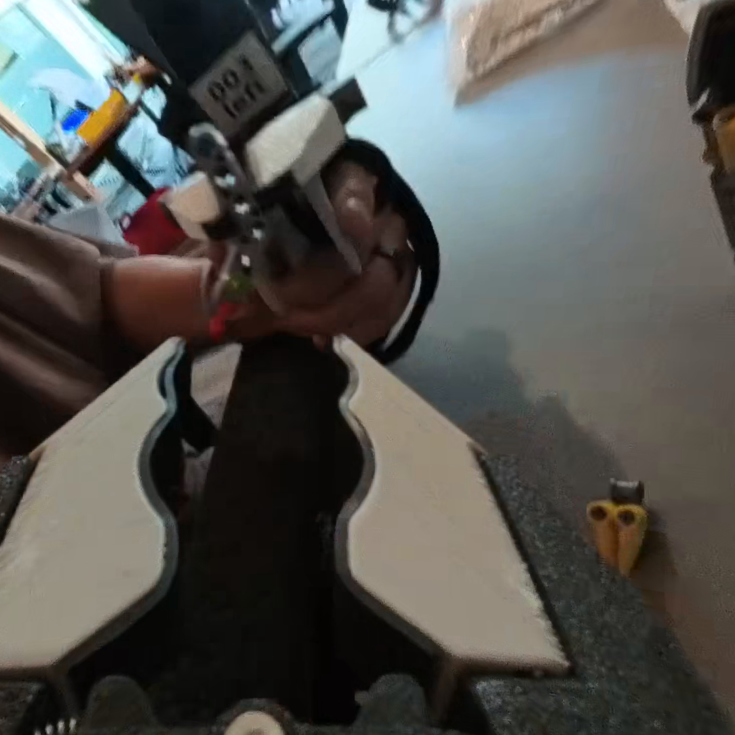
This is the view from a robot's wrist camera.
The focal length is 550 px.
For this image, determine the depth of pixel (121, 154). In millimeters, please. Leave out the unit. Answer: 3250
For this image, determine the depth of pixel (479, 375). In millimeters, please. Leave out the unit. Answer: 283
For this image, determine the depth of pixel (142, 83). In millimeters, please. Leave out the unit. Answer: 3131
